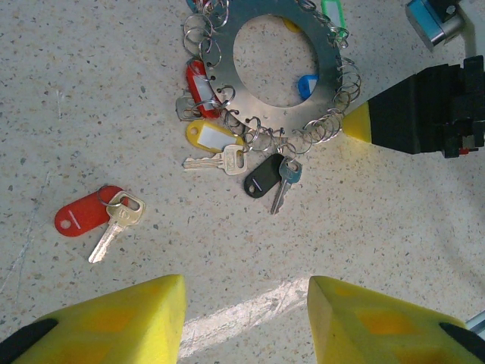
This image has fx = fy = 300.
Which way should the end effector shift to line up with the red-tagged key @ (83, 215), left or right?

left

Would the red-tagged key @ (83, 215) remain out ahead of the end effector after it moves 3 in forward?

yes

How far away from the viewer does the yellow-tagged key @ (206, 136) sit? (in inches) Just the number.

9.3

What depth would a depth sensor at the camera report for the black-tagged key @ (263, 178)? (in inches) Just the number.

9.9

